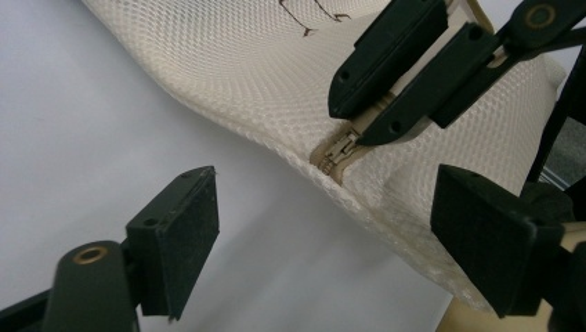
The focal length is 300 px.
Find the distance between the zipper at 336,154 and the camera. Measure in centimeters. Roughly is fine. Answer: 12 centimeters
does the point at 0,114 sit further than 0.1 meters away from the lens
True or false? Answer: true
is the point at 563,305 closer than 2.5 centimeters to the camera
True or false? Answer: false
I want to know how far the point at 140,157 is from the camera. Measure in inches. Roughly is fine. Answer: 6 inches
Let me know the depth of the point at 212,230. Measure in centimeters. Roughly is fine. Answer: 9 centimeters
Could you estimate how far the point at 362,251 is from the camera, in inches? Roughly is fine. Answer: 6 inches
